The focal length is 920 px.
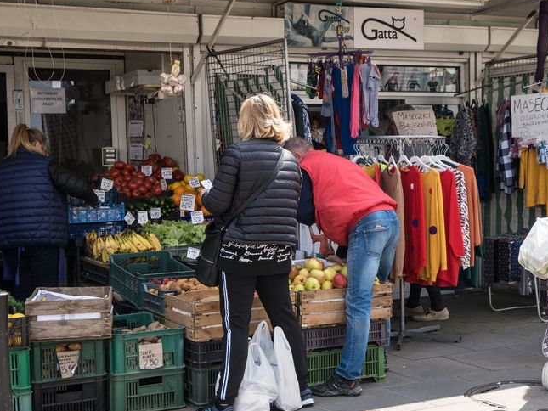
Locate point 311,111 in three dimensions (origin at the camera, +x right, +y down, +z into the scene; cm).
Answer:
(42, -103, 1024)

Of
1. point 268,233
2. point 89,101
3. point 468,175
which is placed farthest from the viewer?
point 89,101

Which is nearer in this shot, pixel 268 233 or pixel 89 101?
pixel 268 233

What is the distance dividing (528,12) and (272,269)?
20.5ft

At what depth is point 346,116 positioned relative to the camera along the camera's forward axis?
930cm

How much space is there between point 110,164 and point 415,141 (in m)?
3.22

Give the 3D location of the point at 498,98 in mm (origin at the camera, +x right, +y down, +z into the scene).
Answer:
(2600, -1245, 10659)

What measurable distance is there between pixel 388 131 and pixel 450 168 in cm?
227

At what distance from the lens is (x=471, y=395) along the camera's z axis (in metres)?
6.72

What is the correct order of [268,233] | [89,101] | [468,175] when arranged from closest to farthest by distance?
1. [268,233]
2. [468,175]
3. [89,101]

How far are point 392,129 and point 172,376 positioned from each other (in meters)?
4.85

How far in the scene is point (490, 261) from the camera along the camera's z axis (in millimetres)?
9697

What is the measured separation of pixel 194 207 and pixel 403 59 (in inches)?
127

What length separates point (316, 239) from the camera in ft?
28.2

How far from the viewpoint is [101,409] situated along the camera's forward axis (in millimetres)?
6315

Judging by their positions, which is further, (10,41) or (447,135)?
(447,135)

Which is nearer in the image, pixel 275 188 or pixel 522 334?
pixel 275 188

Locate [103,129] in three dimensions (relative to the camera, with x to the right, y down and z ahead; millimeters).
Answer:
(-1868, -830, 10267)

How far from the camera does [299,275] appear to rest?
7.15 meters

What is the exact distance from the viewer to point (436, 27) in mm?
10371

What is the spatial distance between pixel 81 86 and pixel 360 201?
4481 millimetres

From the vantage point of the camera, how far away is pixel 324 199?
6872 mm

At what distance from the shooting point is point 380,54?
10496mm
